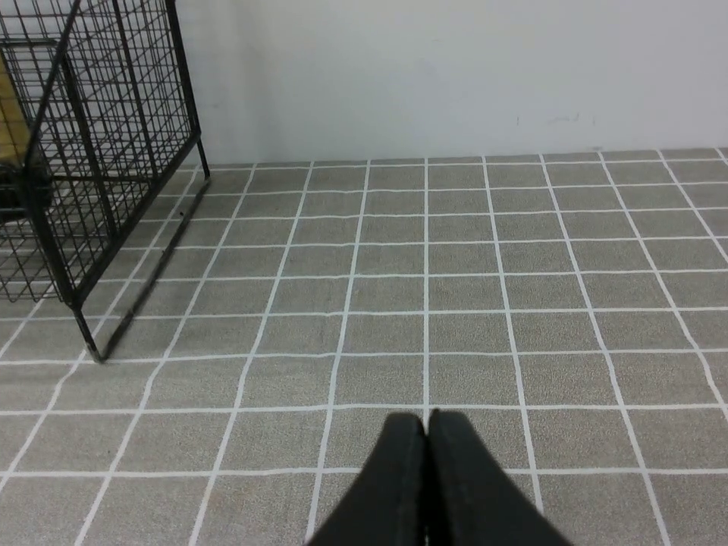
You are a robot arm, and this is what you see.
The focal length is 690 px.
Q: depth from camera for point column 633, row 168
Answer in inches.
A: 21.9
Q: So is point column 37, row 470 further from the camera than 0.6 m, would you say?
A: No
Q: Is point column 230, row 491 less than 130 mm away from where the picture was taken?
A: No
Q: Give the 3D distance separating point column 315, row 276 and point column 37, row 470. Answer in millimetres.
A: 195
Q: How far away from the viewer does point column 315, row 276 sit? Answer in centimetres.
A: 45.7
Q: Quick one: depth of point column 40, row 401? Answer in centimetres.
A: 37.6
